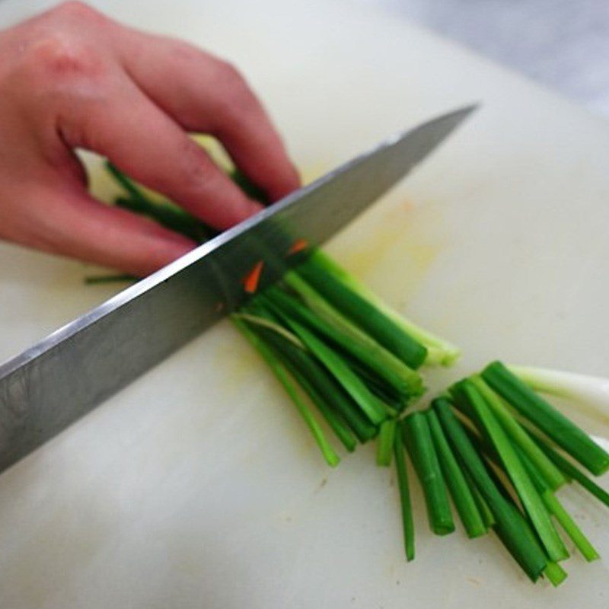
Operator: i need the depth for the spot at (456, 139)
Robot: 33 cm.
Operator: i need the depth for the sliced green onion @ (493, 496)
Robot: 25 cm.
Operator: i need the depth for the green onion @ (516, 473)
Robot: 25 cm.
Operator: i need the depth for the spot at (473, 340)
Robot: 28 cm.
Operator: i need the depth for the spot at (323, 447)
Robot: 26 cm.
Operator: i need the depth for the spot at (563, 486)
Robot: 25 cm.
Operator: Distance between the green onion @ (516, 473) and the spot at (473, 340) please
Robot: 5 cm.
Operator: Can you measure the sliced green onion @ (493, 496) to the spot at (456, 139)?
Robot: 13 cm.
